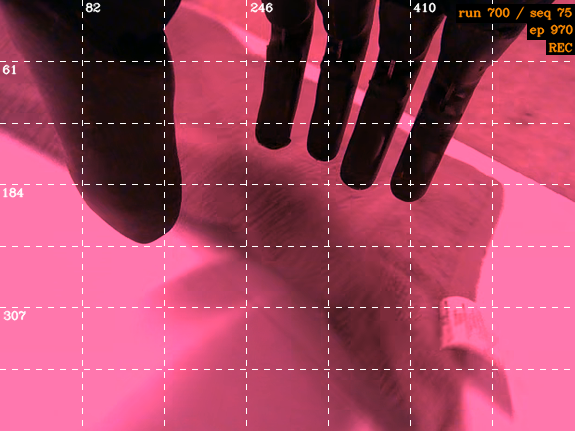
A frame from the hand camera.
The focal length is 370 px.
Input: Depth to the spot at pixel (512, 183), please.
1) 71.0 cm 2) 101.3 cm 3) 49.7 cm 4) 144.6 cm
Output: 3)
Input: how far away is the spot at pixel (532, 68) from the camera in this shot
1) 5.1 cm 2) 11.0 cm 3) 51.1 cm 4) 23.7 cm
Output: 3)
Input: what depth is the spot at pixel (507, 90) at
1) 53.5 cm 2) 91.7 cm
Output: 1)
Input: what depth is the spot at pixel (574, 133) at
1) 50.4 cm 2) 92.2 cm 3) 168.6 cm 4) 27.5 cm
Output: 1)
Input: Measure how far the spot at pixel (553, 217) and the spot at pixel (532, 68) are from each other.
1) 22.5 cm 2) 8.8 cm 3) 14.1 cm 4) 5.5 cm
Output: 1)
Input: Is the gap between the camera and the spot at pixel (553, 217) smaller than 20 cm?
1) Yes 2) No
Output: 2)
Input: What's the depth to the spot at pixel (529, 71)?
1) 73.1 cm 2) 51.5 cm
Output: 2)
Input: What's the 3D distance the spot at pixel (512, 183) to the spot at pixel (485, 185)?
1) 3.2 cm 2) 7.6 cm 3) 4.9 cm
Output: 2)
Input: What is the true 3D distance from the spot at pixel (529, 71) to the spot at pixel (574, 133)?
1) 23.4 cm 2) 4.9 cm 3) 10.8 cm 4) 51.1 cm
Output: 3)
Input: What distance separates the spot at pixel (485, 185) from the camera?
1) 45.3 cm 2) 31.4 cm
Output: 1)
